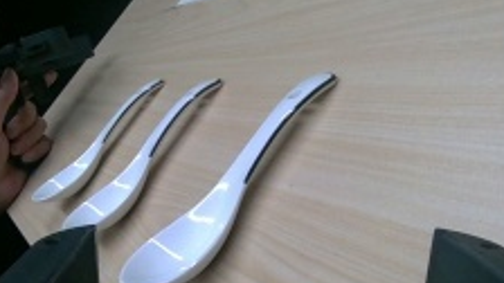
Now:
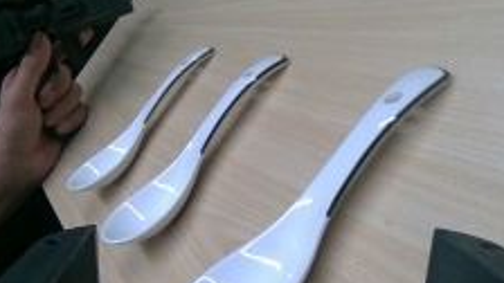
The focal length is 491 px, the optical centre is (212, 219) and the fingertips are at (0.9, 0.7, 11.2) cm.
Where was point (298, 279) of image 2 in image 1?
[222, 230]
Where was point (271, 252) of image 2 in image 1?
[203, 215]
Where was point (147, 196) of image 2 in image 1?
[105, 195]
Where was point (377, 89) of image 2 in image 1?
[284, 93]
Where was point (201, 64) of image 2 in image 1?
[152, 93]
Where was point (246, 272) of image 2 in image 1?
[185, 231]
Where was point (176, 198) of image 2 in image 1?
[129, 193]
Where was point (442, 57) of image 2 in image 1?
[333, 66]
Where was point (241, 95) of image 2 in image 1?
[183, 110]
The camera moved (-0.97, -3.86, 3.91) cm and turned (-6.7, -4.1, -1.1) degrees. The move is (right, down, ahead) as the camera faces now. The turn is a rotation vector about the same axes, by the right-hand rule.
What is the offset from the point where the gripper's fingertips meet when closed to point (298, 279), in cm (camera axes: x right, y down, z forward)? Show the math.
Match in image 1: (222, 230)
Lens distortion: small
With the camera's turn undone = (222, 230) rotated by (6.7, 4.1, 1.1) degrees = (258, 173)
Shift in y = 173 - 279 = -106 px
Pixels from centre = 173 - 219 = -46 px
Depth = (focal length × move down - pixels from centre × move ahead) / shift = (491 × (-3.86) - (-46) × 3.91) / (-106) = (-1895.26 - (-179.86)) / (-106) = -1715.4 / (-106) = 16.2 cm
Right of the camera = (x - centre x) × depth / focal length = (298 - 212) × 16.2 / 491 = 2.8 cm
Down from the camera = (y - centre y) × depth / focal length = (279 - 219) × 16.2 / 491 = 2.0 cm
Offset = (right, down, depth) - fingertips = (2.8, 2.0, 16.2) - (0.9, 0.7, 11.2) = (1.9, 1.3, 5.0) cm
Is that point where the fingertips would close? no
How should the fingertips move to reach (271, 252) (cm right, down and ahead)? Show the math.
Match in image 1: (203, 215)
Lens distortion: small
With the camera's turn undone = (203, 215) rotated by (6.7, 4.1, 1.1) degrees = (239, 157)
Shift in y = 157 - 252 = -95 px
Pixels from centre = 157 - 219 = -62 px
Depth = (focal length × move down - pixels from centre × move ahead) / shift = (491 × (-3.86) - (-62) × 3.91) / (-95) = (-1895.26 - (-242.42)) / (-95) = -1652.84 / (-95) = 17.4 cm
Right of the camera = (x - centre x) × depth / focal length = (271 - 212) × 17.4 / 491 = 2.1 cm
Down from the camera = (y - centre y) × depth / focal length = (252 - 219) × 17.4 / 491 = 1.2 cm
Offset = (right, down, depth) - fingertips = (2.1, 1.2, 17.4) - (0.9, 0.7, 11.2) = (1.2, 0.5, 6.2) cm
Is that point where the fingertips would close? no
